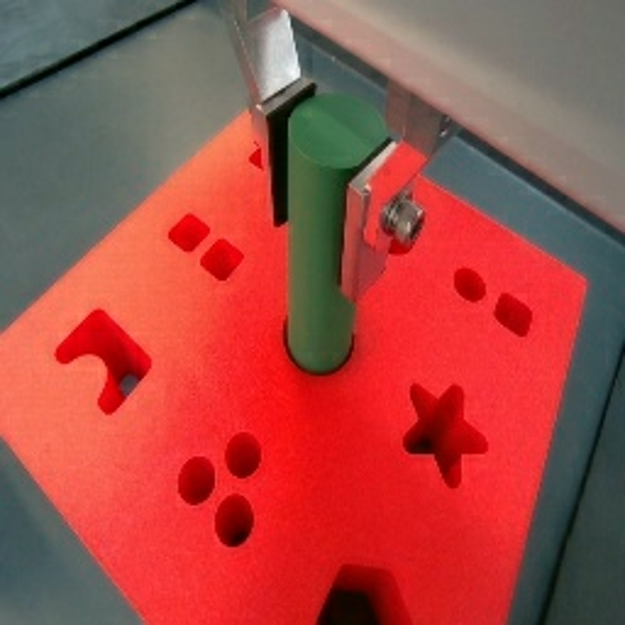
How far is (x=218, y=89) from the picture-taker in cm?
36.1

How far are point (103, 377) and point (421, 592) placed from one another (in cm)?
14.9

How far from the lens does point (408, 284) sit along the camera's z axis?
0.21 m

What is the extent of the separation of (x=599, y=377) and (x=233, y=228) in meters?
0.24

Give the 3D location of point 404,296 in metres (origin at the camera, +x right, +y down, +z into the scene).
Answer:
(0.052, -0.006, 0.202)

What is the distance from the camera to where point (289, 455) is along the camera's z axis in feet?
0.53

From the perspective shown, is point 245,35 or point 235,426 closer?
point 245,35

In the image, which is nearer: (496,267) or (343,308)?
(343,308)

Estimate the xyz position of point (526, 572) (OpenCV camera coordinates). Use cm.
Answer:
(11.2, 9.9, 19.1)

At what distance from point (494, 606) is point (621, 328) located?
20.7cm

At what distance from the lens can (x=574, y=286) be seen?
0.21 meters

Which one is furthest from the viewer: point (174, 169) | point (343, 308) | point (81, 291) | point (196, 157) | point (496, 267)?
point (174, 169)

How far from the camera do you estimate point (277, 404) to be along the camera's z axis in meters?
0.17

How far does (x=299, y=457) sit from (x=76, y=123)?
0.31 metres

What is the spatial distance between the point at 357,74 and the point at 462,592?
13.91 inches

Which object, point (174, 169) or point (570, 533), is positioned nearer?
point (570, 533)

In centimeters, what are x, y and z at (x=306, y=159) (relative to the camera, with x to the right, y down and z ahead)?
(0.0, -3.5, 11.6)

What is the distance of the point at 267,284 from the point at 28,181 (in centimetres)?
22.7

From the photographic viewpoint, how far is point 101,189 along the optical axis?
0.29 metres

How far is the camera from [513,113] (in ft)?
0.21

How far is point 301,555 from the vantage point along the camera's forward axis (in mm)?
144

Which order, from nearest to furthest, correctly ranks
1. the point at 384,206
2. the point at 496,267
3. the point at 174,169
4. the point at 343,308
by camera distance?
the point at 384,206 < the point at 343,308 < the point at 496,267 < the point at 174,169

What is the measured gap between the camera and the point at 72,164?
1.001 feet
